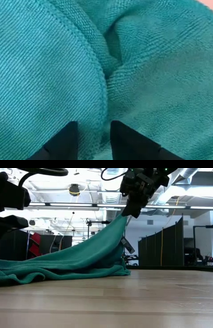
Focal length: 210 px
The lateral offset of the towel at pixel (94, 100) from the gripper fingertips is 0.2cm left.
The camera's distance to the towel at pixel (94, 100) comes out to 10.1cm.
